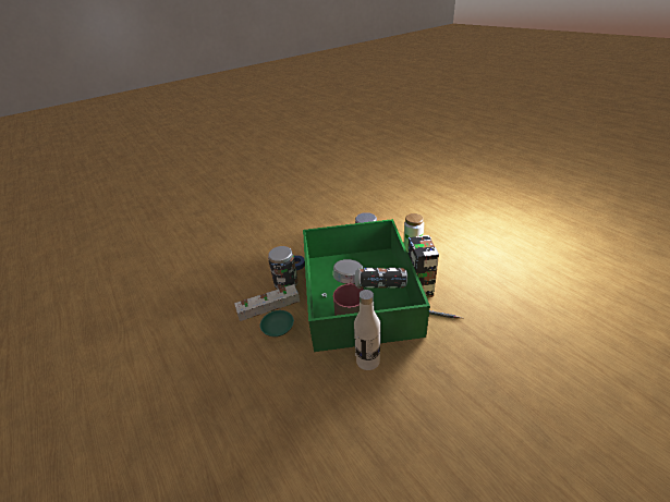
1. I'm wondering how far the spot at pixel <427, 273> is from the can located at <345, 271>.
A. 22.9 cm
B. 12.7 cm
A
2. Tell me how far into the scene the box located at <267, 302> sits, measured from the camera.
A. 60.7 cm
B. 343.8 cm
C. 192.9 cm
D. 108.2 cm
D
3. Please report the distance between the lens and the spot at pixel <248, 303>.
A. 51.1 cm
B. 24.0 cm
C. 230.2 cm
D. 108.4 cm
D
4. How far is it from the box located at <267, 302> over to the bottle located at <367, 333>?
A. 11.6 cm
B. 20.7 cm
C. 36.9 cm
C
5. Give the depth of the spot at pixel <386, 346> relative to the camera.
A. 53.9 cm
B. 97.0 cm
B
